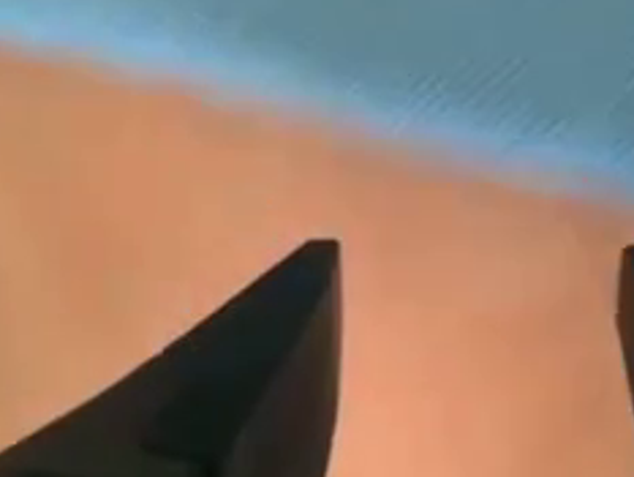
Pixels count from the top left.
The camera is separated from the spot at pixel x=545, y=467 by 7.1 inches.
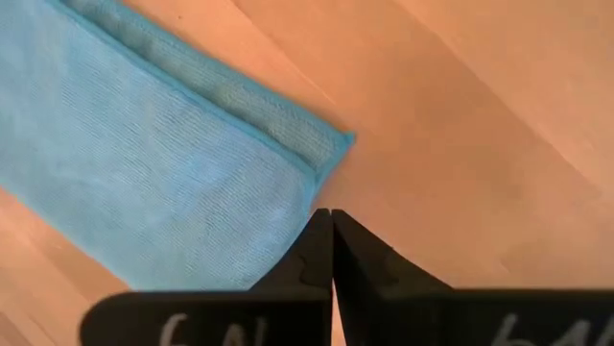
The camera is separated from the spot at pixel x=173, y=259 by 7.8 inches.
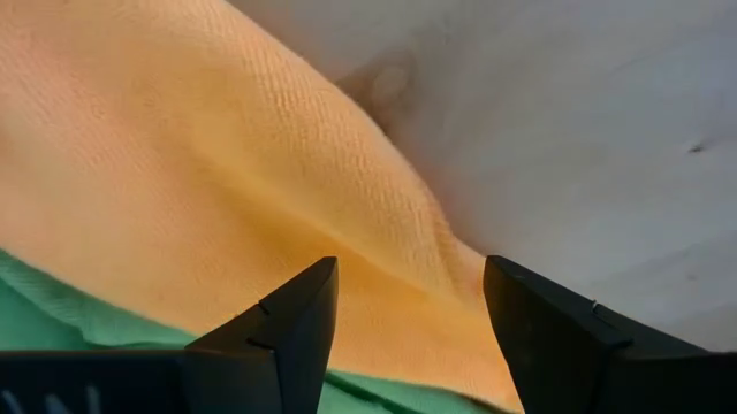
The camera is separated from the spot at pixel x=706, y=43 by 4.8 inches.
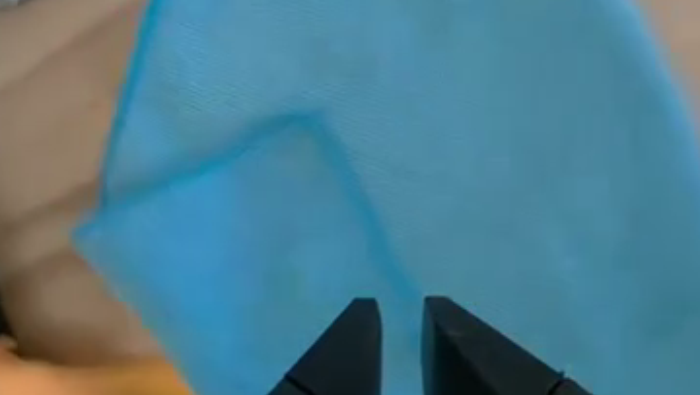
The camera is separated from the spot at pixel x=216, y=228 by 9.9 inches.
